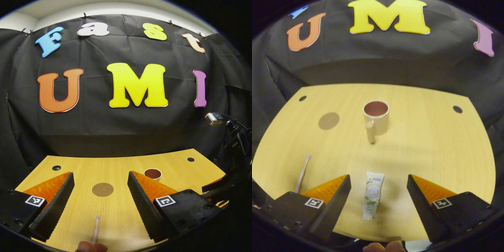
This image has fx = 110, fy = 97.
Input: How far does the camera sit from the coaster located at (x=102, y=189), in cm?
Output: 33.0
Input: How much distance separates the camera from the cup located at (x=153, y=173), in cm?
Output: 35.2
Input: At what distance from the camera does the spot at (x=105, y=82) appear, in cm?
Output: 50.1
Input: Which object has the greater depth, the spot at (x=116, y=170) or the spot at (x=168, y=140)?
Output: spot at (x=168, y=140)
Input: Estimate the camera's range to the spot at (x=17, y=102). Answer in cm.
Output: 38.0
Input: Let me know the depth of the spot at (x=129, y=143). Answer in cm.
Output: 56.8
